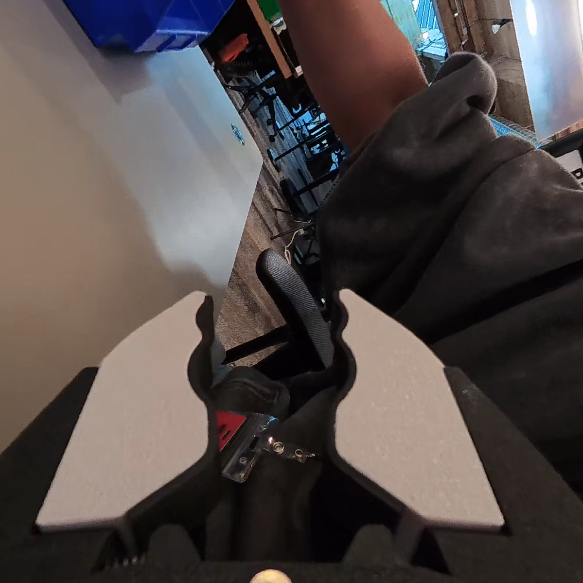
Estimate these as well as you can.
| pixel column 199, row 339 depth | 10 cm |
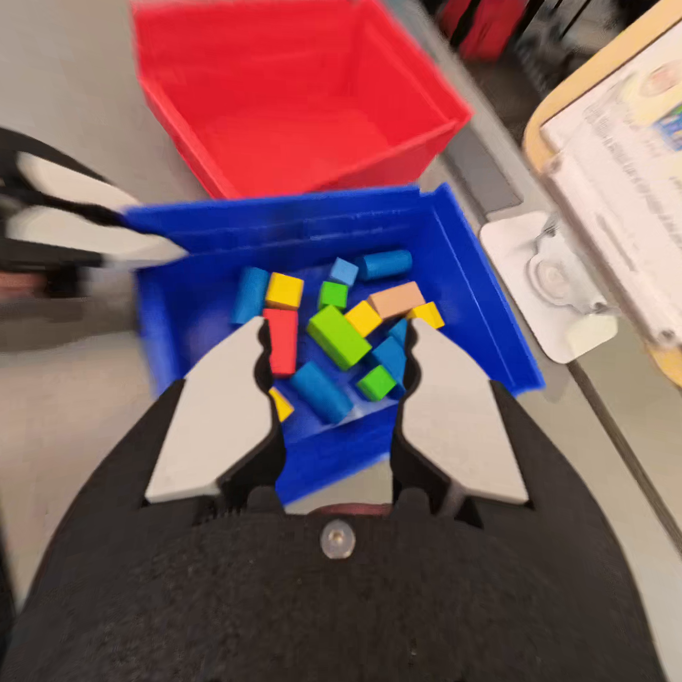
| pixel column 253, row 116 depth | 37 cm |
